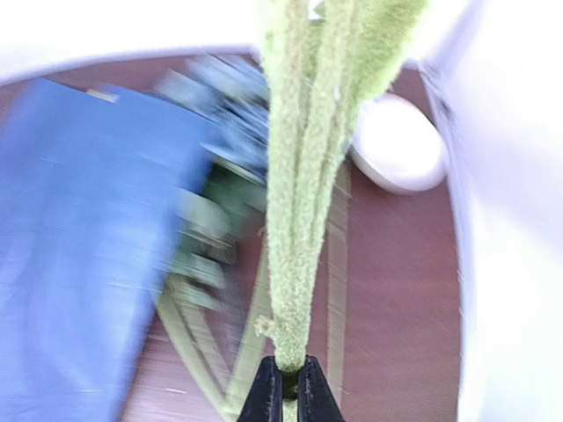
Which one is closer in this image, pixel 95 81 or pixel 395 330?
pixel 395 330

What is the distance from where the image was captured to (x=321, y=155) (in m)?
0.068

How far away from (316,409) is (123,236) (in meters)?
0.277

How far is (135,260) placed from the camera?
27.3 centimetres

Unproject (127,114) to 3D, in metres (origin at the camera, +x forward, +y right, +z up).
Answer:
(0.287, -0.176, 0.105)

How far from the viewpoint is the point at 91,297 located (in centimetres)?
28.1

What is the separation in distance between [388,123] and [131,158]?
0.310m

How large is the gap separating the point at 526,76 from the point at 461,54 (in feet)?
0.537

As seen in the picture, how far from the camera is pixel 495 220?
0.376 m

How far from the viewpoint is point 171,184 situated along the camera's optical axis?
27.7cm

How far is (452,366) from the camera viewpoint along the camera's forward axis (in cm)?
31.4

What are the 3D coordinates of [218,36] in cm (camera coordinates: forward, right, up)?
(46.3, -12.0, 30.9)

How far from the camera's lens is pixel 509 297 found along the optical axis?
0.312 metres

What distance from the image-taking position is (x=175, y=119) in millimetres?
282

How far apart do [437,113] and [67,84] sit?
69.9cm

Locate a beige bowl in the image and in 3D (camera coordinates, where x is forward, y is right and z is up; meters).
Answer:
(396, 145), at (0.362, 0.143, 0.082)

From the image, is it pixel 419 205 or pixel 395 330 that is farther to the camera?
pixel 419 205

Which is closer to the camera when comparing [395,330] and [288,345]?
[288,345]
